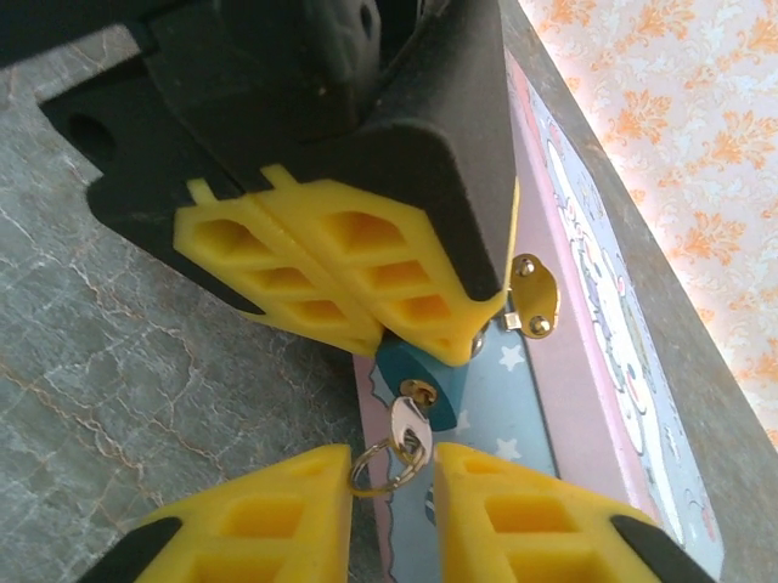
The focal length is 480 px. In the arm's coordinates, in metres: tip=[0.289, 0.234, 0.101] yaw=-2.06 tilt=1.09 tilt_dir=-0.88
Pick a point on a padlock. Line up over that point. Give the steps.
Padlock: at (419, 368)
Spot straight below the gripper: (395, 466)
Offset right in the image ≈ 0.000 m
Offset up in the image ≈ 0.018 m
Image right, in the arm's axes = (cos(yaw), sin(yaw)) = (cos(-2.06), sin(-2.06)) = (-0.470, -0.883)
Image up, in the arm's axes = (-sin(yaw), cos(yaw)) = (0.883, -0.470)
Move = offset right * image right + offset up * image up = 0.000 * (-0.470, -0.883) + 0.018 * (0.883, -0.470) = (0.016, -0.008) m
New position = tip + move = (0.289, 0.234) + (0.016, -0.008) = (0.305, 0.226) m
Distance to move = sqrt(0.016^2 + (-0.008)^2) = 0.018 m
Lined up before the move (within 0.02 m)? 0.018 < 0.02, so yes
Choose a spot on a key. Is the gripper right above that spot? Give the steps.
Key: at (409, 428)
Spot straight below the gripper: (395, 466)
Offset right in the image ≈ 0.000 m
Offset up in the image ≈ 0.007 m
Image right, in the arm's axes = (cos(yaw), sin(yaw)) = (cos(-2.06), sin(-2.06)) = (-0.470, -0.883)
Image up, in the arm's axes = (-sin(yaw), cos(yaw)) = (0.883, -0.470)
Move = offset right * image right + offset up * image up = 0.000 * (-0.470, -0.883) + 0.007 * (0.883, -0.470) = (0.006, -0.003) m
New position = tip + move = (0.289, 0.234) + (0.006, -0.003) = (0.295, 0.231) m
Distance to move = sqrt(0.006^2 + (-0.003)^2) = 0.007 m
Lined up (within 0.02 m)? 0.007 < 0.02, so yes
